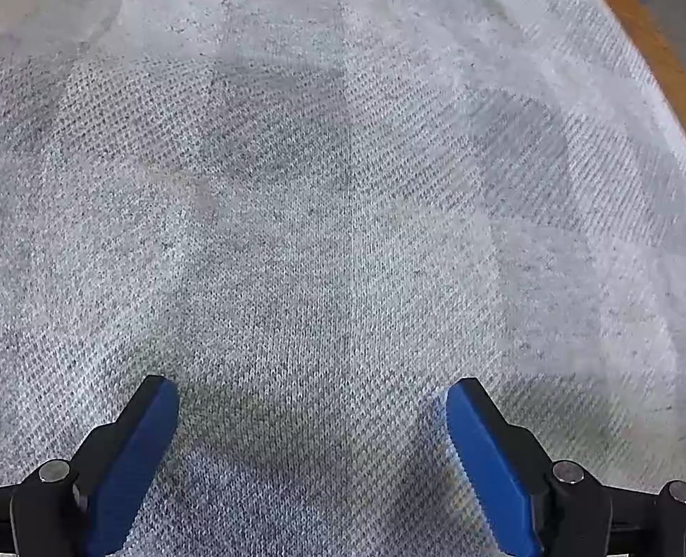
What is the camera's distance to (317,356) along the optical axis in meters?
0.146

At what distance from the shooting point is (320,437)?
13.8cm

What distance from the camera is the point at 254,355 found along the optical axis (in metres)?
0.141

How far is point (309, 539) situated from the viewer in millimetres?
126

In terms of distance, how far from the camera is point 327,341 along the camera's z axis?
14.8cm

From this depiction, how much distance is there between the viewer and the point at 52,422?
118mm

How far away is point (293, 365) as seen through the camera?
5.63 inches
